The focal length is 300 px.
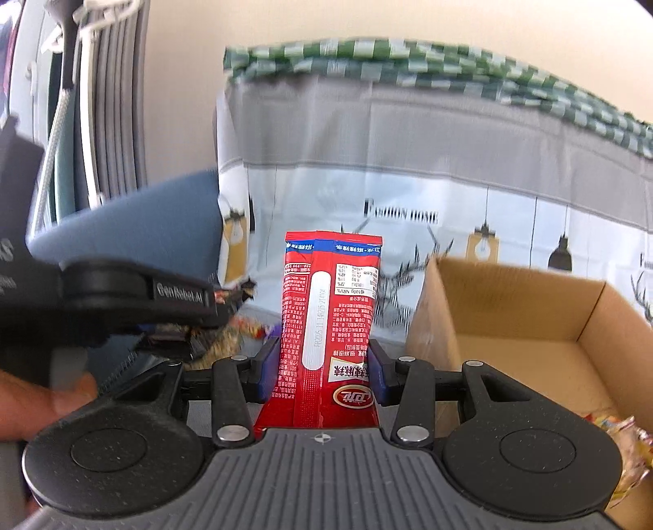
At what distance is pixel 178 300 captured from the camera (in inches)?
4.89

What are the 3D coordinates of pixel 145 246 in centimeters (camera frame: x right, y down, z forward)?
(-20.2, -3.1, 30.3)

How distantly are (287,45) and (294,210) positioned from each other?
12.32 inches

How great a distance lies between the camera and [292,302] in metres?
0.147

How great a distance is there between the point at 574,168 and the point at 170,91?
101.4cm

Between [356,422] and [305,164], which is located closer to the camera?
[356,422]

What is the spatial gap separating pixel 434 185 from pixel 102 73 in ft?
2.838

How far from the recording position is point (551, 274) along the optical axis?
29.5 centimetres

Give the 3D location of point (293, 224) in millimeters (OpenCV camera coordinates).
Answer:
(-52, -86, 524)

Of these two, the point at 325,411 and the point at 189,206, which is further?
the point at 189,206

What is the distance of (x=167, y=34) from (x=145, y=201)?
0.694 m

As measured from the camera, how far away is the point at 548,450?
4.1 centimetres

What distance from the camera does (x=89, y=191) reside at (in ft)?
1.762

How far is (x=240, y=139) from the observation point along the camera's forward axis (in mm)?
480

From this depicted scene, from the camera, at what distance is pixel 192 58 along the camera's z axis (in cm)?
63.4

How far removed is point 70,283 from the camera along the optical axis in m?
0.087

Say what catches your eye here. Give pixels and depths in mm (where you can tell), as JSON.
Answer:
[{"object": "open cardboard box", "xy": [531, 322], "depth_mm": 329}, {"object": "colourful wrapper", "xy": [625, 444]}]

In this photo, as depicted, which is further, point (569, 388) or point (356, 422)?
point (569, 388)
